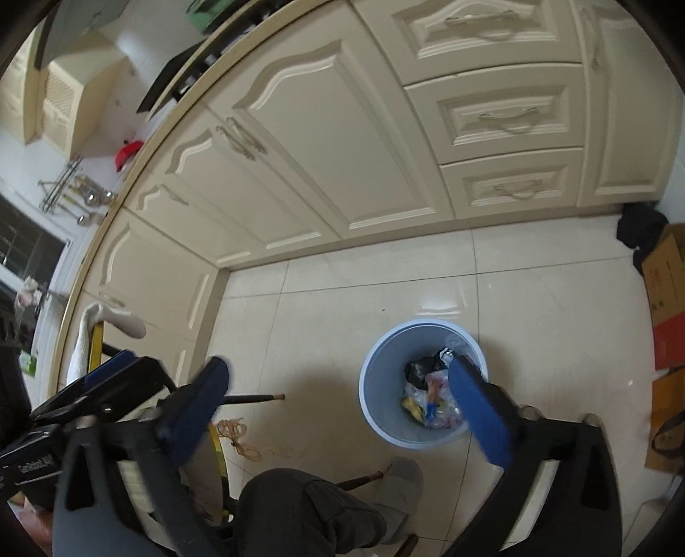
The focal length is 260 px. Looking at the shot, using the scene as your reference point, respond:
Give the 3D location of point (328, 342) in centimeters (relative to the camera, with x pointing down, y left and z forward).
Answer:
(20.6, 2.8, 88.3)

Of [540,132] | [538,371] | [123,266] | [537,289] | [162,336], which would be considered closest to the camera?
[540,132]

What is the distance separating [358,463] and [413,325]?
473mm

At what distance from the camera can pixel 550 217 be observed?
60.4 cm

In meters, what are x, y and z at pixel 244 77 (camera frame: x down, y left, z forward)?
(-0.421, 0.190, 0.400)

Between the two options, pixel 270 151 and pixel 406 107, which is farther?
pixel 270 151

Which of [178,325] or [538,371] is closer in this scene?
[538,371]

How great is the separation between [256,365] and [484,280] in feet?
2.920

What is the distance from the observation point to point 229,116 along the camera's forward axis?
19.60 inches

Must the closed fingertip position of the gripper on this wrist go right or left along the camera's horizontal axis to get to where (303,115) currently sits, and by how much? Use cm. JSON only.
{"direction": "left", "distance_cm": 7.3}

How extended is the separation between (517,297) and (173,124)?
1036mm

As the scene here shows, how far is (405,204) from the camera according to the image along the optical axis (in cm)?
71.7

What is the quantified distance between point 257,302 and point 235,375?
347 mm

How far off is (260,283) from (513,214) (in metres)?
1.073

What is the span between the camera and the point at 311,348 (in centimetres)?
90.7

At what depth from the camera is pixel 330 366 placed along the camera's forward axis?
0.836 metres

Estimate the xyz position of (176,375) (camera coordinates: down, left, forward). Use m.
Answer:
(0.458, 0.783, 1.065)

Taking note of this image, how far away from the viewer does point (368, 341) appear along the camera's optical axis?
80.5 centimetres

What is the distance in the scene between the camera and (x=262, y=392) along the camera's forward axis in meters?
0.932

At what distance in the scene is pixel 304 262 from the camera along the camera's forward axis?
1103 mm

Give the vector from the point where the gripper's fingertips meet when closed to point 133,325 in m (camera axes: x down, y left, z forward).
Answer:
(0.047, 0.384, 0.258)

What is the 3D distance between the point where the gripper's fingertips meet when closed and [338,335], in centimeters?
75.8

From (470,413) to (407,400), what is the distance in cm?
54.2

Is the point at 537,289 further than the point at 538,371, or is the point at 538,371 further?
the point at 537,289

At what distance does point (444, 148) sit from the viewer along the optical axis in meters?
0.511

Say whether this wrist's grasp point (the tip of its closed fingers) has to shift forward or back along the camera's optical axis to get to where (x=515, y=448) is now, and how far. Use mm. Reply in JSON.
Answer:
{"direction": "back", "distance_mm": 76}

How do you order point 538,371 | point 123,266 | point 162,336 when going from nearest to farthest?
point 538,371 < point 123,266 < point 162,336
